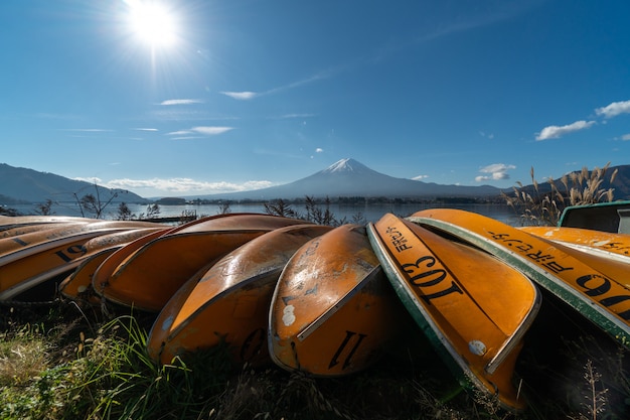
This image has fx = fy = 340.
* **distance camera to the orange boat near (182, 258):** 334 cm.
